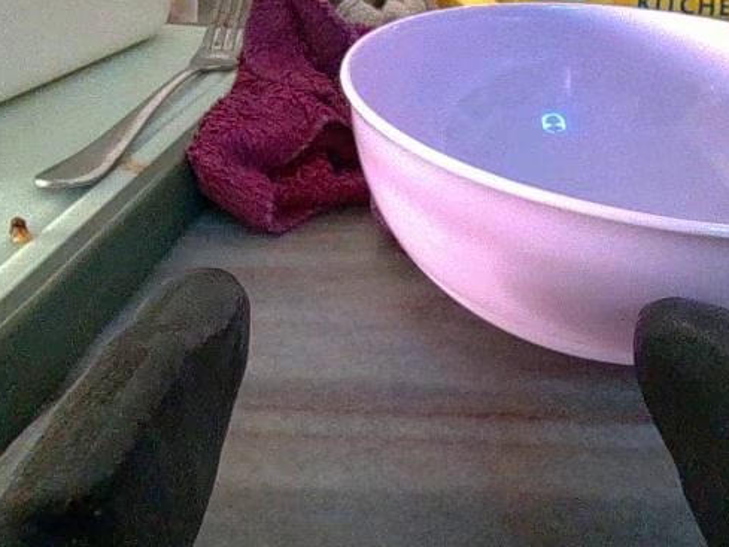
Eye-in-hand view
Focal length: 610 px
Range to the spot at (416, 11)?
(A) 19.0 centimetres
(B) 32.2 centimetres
(B)
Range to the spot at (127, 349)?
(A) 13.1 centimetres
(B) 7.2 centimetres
(B)
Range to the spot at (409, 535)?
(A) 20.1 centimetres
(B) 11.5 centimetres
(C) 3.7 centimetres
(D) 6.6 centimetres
(B)
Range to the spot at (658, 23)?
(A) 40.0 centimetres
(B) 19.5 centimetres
(B)
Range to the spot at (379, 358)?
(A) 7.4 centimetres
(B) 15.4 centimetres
(B)
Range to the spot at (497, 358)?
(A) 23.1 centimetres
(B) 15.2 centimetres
(B)
